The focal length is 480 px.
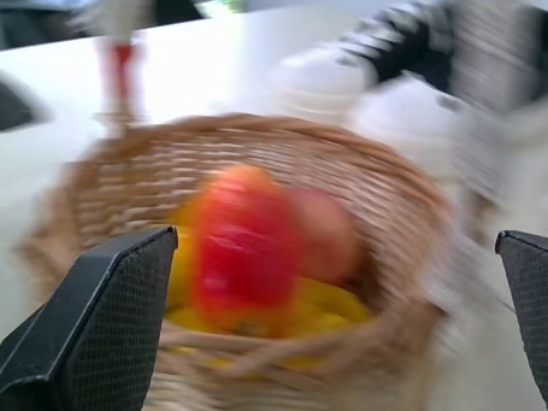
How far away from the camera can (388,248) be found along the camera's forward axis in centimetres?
27.7

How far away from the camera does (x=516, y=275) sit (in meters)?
0.093

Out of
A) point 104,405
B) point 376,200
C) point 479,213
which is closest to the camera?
point 104,405

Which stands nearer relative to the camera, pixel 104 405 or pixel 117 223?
pixel 104 405

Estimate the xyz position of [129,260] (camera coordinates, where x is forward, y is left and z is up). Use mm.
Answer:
(77, 23, -9)

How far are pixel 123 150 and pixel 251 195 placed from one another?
0.081 m

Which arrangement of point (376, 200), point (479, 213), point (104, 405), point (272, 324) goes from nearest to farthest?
point (104, 405) < point (479, 213) < point (272, 324) < point (376, 200)

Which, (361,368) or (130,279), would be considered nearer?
(130,279)

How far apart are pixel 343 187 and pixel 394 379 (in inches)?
5.92

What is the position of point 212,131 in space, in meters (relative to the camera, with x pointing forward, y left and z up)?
(0.290, 0.037, 0.044)

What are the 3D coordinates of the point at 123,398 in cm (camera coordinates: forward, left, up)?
(7.2, 2.3, -2.9)

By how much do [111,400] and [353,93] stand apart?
1.500 feet

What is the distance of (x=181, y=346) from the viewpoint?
0.469 feet

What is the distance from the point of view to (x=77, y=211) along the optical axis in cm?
22.6

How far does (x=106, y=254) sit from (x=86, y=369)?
2.0 centimetres

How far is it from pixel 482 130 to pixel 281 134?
170 millimetres

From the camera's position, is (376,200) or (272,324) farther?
(376,200)

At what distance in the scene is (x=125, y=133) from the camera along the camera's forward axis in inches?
10.12

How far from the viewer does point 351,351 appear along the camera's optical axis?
14.3 centimetres

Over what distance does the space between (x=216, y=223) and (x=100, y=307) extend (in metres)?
0.147

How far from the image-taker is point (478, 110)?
0.130 m

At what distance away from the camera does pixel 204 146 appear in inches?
11.51

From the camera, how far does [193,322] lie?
19.9cm
